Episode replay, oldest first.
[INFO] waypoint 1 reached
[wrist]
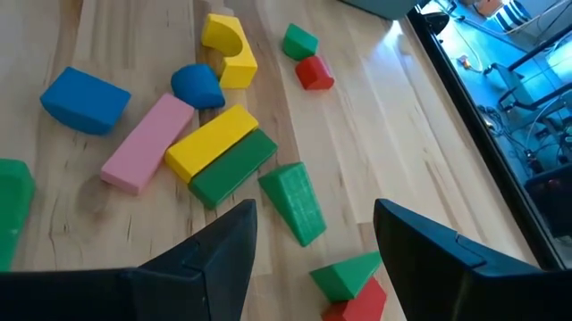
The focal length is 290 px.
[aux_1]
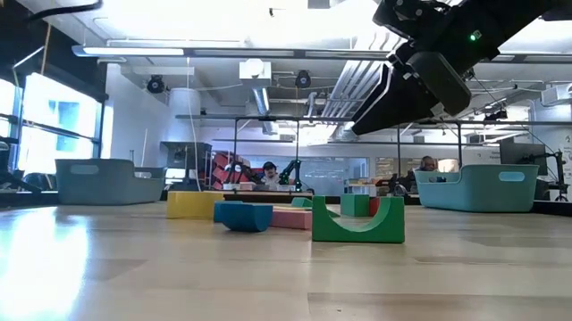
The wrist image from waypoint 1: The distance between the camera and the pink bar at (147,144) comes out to 19.0 cm.
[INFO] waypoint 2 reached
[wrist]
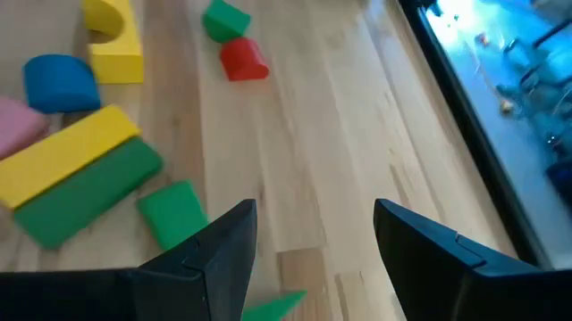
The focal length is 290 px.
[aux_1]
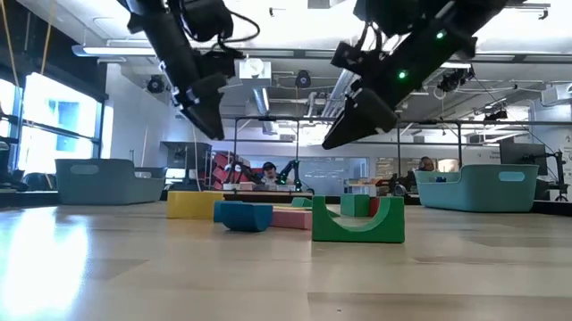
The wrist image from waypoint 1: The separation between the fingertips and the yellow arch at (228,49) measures 21.4 cm.
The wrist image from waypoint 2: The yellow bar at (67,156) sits 14.9 cm from the gripper's fingertips.
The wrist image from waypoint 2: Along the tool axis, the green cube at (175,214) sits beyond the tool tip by 5.1 cm.
